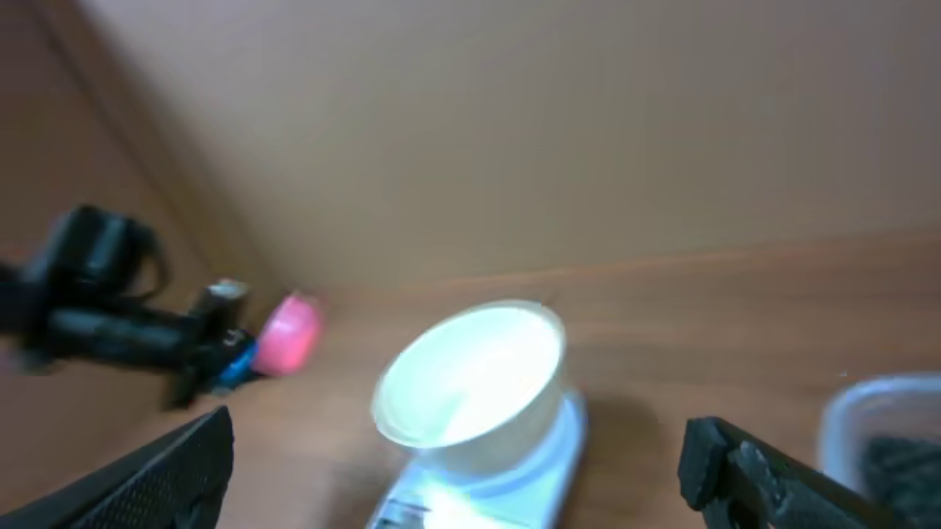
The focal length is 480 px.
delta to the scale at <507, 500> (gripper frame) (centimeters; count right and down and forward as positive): [3.2, 25.0, 18.8]
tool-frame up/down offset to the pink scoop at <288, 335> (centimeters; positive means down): 16.9
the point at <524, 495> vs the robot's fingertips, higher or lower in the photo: lower
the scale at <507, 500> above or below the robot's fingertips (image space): below
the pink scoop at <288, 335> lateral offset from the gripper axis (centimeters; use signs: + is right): -16.3
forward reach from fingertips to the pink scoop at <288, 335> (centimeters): 29.4
